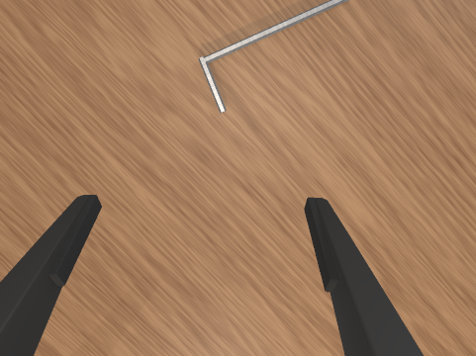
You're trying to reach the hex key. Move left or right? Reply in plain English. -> Confirmed: right.
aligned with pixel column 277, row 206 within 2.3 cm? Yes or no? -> No
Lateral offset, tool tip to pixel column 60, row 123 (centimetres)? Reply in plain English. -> It comes to 7.8 cm to the left.
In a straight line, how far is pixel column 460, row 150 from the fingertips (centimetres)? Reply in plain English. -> My estimate: 12.9 cm.
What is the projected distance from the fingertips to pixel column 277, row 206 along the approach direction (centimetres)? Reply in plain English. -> 3.1 cm.
